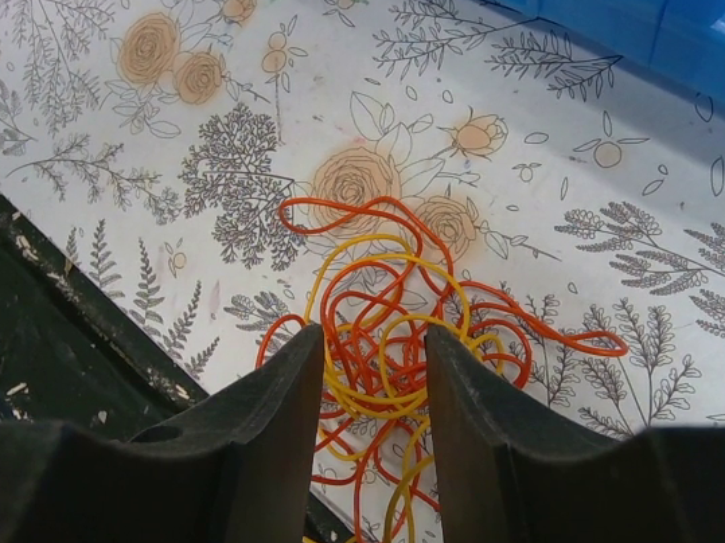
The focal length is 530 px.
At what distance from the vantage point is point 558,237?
18.5 cm

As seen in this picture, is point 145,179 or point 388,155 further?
point 145,179

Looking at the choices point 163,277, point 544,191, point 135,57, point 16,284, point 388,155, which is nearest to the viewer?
point 544,191

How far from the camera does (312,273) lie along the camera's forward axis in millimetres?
221

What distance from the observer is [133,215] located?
264 millimetres

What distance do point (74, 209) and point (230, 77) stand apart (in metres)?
0.111

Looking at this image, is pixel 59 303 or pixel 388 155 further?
pixel 59 303

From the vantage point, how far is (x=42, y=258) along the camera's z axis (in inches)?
11.61

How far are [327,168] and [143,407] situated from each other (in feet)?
0.469

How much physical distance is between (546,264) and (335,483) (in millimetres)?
115

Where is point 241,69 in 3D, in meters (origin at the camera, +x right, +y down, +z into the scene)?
(-0.057, -0.096, 0.250)

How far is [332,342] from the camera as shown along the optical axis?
206 millimetres

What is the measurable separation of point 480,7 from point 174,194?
161 mm

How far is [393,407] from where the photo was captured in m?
0.192

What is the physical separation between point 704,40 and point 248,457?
0.145m

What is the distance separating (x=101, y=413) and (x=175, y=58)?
7.10 inches

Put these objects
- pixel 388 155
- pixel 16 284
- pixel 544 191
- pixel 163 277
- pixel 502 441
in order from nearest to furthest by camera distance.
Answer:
pixel 502 441, pixel 544 191, pixel 388 155, pixel 163 277, pixel 16 284

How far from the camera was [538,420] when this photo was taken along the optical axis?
8.0cm

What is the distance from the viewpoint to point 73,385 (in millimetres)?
271

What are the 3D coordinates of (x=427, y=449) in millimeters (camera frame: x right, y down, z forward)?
(24, 65, 193)

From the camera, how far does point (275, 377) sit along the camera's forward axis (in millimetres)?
103

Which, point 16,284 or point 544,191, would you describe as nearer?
point 544,191

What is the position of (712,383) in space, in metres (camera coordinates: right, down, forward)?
(0.110, 0.035, 0.161)
